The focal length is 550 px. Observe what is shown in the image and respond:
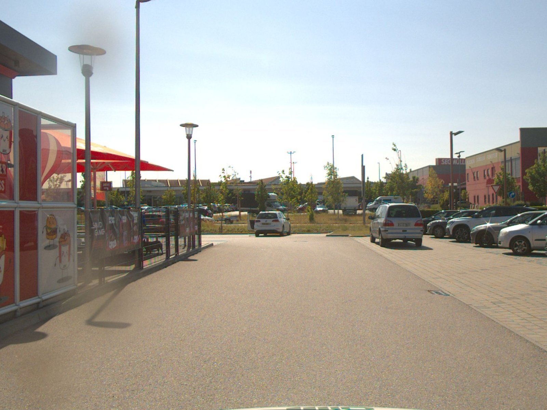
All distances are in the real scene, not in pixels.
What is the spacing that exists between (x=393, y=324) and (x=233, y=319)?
2.11 metres

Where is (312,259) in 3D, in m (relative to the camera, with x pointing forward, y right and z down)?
(16.28, 1.16, 1.53)

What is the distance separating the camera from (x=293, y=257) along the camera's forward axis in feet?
55.1

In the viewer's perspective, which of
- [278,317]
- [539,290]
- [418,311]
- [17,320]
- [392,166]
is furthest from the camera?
[392,166]

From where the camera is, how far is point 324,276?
12.1 m

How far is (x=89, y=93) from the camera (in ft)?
33.2

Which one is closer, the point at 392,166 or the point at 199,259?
the point at 199,259

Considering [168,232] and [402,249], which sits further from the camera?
[402,249]

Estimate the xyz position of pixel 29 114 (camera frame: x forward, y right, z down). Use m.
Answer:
(7.27, -3.13, -1.11)

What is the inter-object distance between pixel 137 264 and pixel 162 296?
138 inches

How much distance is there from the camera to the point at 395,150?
41.1 metres

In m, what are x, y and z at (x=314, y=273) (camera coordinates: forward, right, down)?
(12.72, 0.95, 1.51)

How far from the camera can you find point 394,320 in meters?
7.40

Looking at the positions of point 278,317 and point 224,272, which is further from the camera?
point 224,272

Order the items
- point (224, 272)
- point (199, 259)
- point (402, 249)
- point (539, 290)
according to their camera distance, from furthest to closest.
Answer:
point (402, 249), point (199, 259), point (224, 272), point (539, 290)

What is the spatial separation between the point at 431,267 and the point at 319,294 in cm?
599

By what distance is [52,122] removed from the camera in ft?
26.1

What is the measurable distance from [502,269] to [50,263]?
10.6m

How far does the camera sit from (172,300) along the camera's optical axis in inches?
347

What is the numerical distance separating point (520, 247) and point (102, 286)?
14.1 m

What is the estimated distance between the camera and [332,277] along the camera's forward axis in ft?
39.6

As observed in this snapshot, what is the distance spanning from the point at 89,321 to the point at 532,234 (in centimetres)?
1533

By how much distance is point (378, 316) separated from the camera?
7.73 meters
